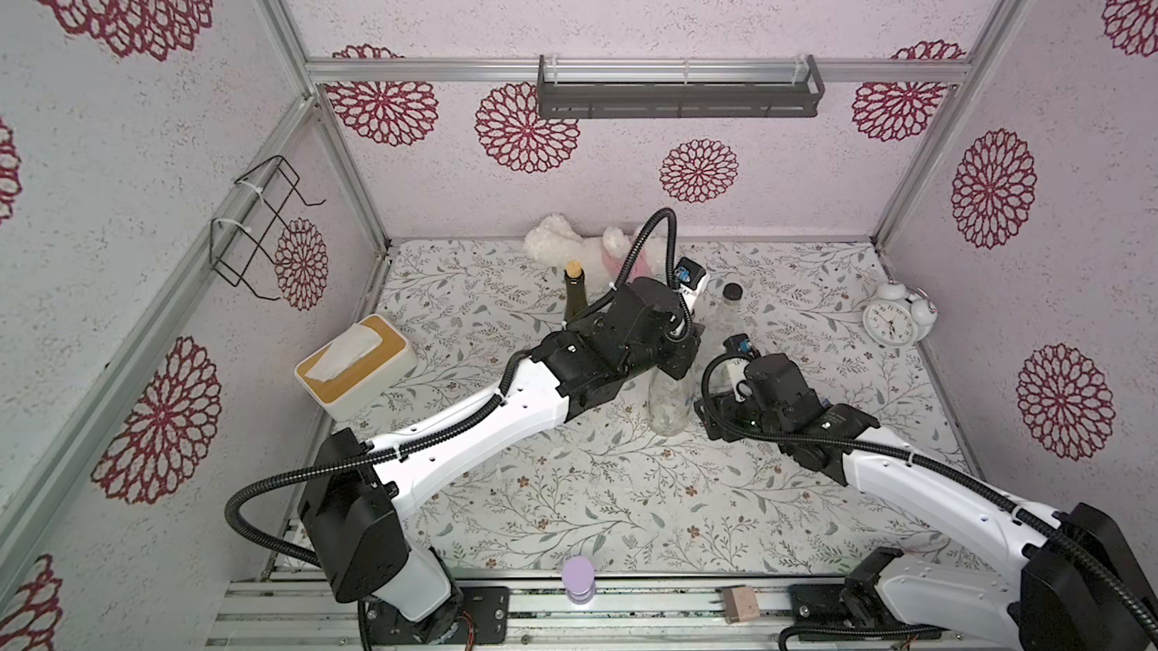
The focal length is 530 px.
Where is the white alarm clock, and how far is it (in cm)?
(896, 316), 99.9 cm
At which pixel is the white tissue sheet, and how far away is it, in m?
(355, 341), 0.990 m
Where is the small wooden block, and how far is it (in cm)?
(739, 605), 74.4 cm
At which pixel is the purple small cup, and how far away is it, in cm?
(577, 573), 70.7 cm
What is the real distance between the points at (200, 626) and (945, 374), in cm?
131.5
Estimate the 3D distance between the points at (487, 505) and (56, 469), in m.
0.515
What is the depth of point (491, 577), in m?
0.956
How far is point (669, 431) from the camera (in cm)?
92.8
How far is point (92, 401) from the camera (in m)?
0.561
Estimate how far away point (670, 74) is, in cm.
94.0
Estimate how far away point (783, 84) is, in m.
0.961
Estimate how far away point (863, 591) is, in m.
0.664
